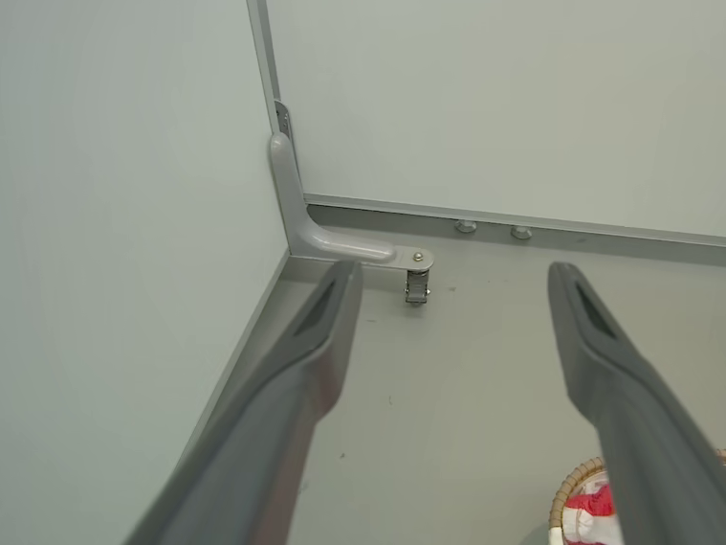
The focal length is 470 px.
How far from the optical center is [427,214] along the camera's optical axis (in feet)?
2.356

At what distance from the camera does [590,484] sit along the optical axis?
36.3cm

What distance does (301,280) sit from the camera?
662mm

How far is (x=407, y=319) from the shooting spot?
594 millimetres

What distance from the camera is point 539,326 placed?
590mm

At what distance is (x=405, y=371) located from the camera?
0.546 m

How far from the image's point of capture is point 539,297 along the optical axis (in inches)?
24.51

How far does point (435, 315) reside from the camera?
59.9 cm

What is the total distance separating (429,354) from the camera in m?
0.560

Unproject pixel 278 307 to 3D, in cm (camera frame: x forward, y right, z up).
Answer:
(63.9, -10.6, -4.5)
